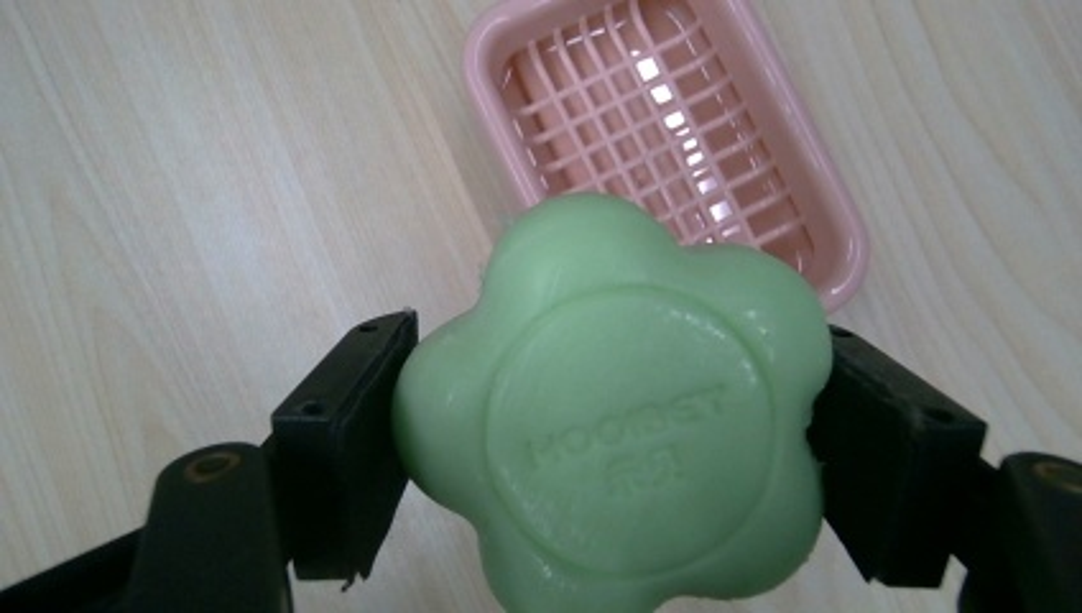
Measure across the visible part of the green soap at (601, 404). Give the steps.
Real span ~ 5.5 cm
Endpoints: (397, 392), (807, 418)
Apparent span = sqrt((807 - 397)**2 + (418 - 392)**2) = 411 px
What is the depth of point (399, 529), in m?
0.185
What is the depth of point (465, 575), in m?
0.184
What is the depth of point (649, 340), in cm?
6.7
